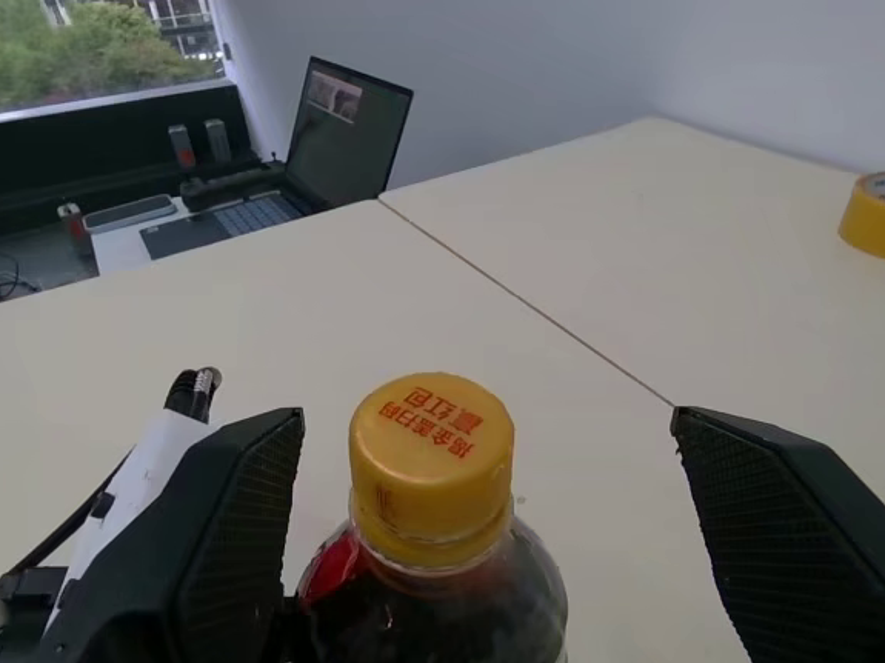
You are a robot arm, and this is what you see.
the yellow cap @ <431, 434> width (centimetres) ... 2.5
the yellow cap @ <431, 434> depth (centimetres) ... 9.3
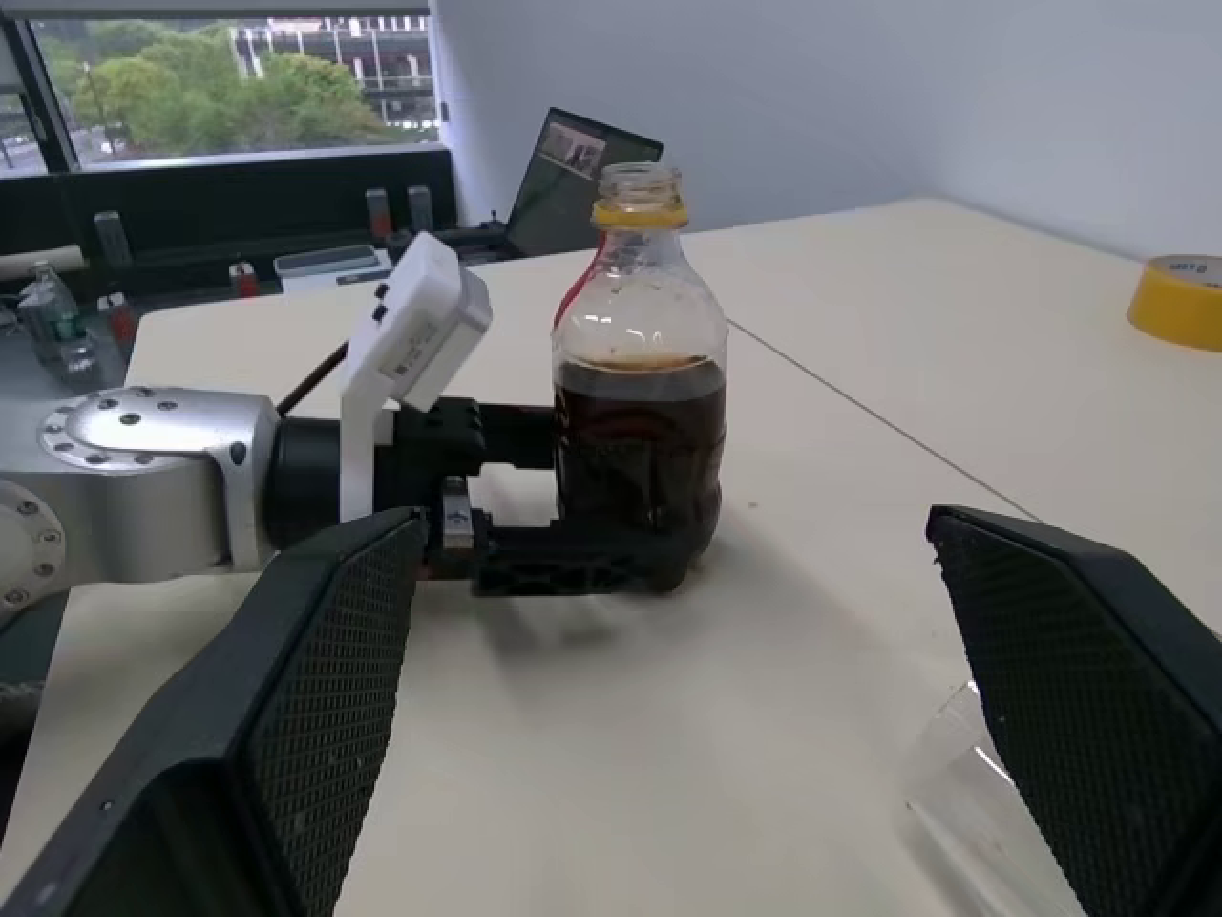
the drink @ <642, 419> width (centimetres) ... 6.1
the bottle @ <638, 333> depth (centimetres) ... 25.2
